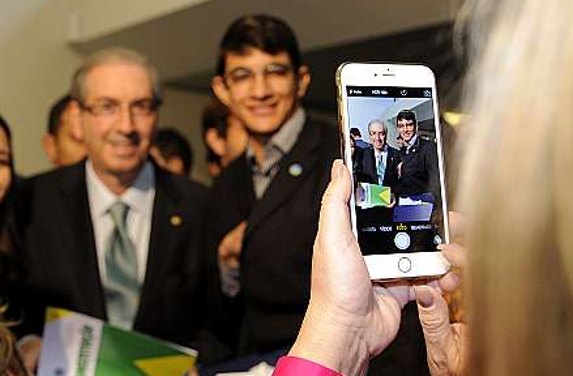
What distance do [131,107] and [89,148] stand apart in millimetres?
181

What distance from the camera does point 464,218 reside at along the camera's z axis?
45 centimetres

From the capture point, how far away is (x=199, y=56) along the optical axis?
4906mm

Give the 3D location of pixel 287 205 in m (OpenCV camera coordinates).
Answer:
(0.00, 0.04, 1.87)

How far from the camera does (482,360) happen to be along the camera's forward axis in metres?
0.43

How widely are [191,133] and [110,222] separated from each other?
3.72 m

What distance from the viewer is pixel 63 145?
3.47 meters

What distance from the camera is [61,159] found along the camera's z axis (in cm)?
349

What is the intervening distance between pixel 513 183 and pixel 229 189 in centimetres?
184

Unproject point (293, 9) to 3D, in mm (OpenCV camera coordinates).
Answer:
(33, -902, 3903)

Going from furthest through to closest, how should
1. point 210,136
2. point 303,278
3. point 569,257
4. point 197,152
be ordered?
point 197,152 → point 210,136 → point 303,278 → point 569,257

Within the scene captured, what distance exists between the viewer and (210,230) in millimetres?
2270

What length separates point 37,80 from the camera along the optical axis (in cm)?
480

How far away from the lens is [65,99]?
3.48 meters

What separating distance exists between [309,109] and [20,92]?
10.4ft

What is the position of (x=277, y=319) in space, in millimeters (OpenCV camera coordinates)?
(-22, 318, 1881)

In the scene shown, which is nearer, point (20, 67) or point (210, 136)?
point (210, 136)

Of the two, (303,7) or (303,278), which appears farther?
(303,7)

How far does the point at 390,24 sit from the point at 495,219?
3693 millimetres

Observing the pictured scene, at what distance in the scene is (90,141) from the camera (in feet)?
7.78

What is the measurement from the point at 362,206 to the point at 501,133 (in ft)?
1.75

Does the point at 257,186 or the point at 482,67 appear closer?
the point at 482,67

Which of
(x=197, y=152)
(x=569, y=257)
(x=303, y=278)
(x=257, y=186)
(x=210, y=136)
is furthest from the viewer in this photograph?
(x=197, y=152)
